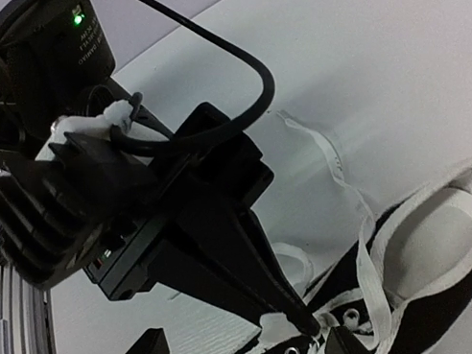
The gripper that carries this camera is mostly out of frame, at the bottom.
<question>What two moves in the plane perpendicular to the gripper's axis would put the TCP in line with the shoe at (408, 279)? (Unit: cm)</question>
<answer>right by 9.3, down by 4.0</answer>
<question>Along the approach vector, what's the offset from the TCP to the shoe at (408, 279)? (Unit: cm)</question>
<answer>6.4</answer>
